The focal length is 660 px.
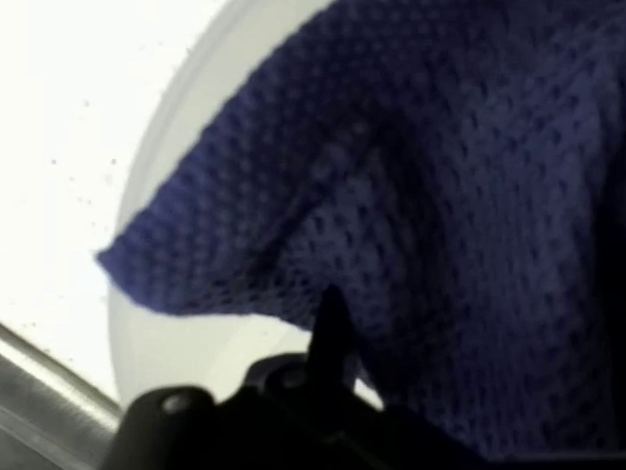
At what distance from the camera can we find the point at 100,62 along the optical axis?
0.185 m

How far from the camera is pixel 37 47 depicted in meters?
0.186

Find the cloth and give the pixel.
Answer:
[475,143]

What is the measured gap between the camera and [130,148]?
19.5 cm

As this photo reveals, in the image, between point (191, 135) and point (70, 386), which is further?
point (70, 386)

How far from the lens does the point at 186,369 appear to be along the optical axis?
0.753 ft

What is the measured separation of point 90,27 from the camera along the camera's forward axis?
18.1 cm

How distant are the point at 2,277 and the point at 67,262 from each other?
0.024m

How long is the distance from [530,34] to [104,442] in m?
0.209

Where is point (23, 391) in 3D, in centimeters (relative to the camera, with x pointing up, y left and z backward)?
(-5.5, 9.9, -24.7)

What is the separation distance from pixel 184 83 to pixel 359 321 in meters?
0.087

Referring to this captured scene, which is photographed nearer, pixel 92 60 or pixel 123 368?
pixel 92 60

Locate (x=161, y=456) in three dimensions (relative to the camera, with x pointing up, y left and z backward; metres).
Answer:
(-0.032, 0.022, -0.100)

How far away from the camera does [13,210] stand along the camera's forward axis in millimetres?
212

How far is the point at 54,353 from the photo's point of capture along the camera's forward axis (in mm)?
237

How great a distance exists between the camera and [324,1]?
0.165 m

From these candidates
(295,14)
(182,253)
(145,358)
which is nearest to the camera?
(182,253)

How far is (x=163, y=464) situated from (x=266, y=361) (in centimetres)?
3.1
